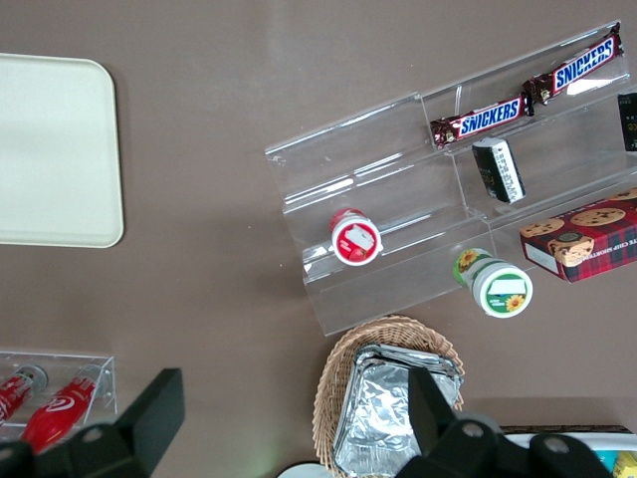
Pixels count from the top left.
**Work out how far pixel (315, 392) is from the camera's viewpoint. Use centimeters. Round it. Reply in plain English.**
Relative to the camera, pixel (315, 392) sits at a depth of 66 centimeters.

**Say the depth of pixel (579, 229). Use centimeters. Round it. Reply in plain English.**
Pixel (579, 229) has a depth from the camera of 40 centimeters.

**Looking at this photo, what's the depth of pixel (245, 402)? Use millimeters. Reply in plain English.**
The camera is separated from pixel (245, 402) by 662 millimeters.

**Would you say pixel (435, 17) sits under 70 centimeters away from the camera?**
Yes.

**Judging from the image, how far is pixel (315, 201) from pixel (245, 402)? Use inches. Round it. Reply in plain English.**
The direct distance between pixel (315, 201) and pixel (245, 402) works out to 14 inches.

